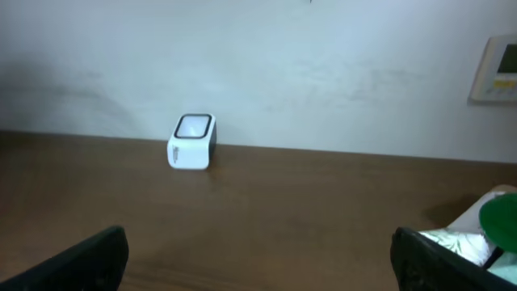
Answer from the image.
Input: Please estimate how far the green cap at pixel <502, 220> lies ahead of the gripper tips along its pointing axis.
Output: 180 millimetres.
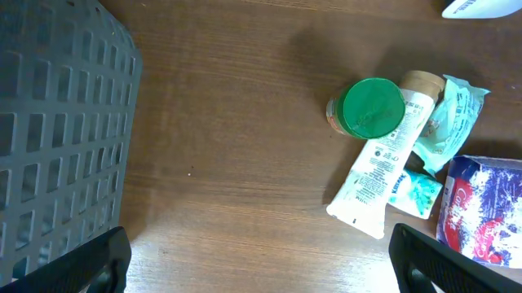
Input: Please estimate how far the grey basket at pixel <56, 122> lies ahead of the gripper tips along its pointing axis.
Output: 116 millimetres.
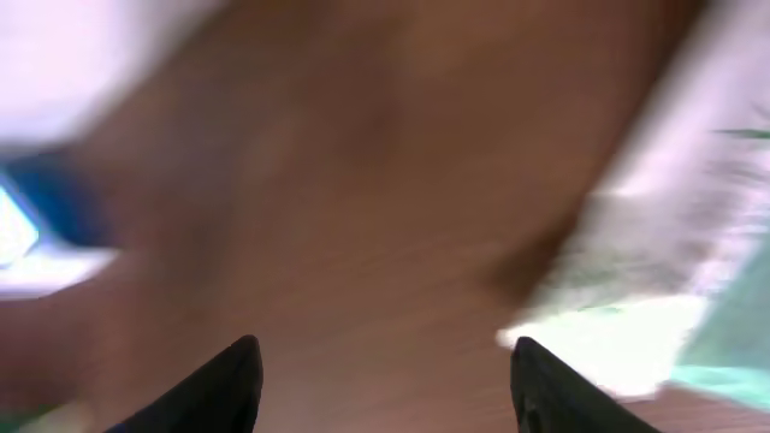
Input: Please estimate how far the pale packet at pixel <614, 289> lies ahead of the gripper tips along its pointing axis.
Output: 99 millimetres.
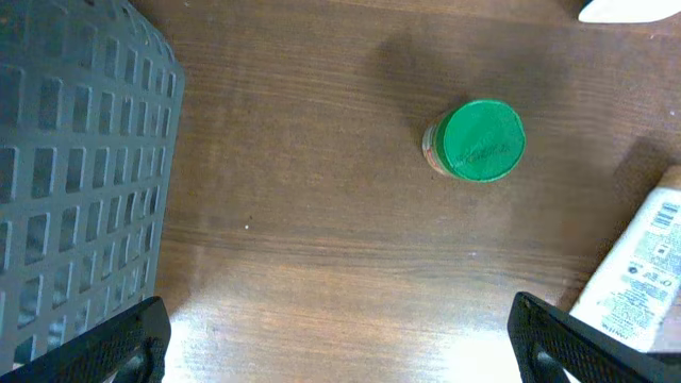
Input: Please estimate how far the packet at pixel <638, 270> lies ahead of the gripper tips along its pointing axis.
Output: 200 millimetres.
